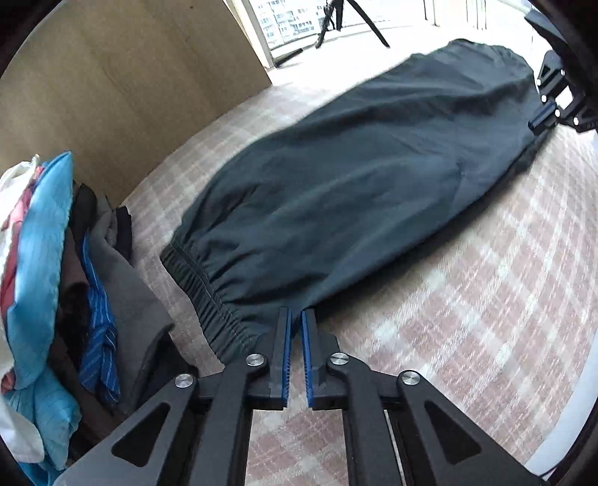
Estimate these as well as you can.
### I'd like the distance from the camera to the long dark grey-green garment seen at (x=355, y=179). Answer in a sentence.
The camera is separated from the long dark grey-green garment seen at (x=355, y=179) by 15.4cm.

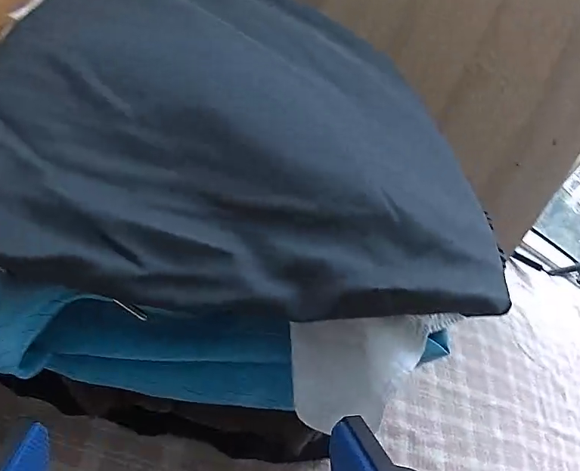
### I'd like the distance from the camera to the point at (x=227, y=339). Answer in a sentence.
The camera is separated from the point at (x=227, y=339) by 18.4cm.

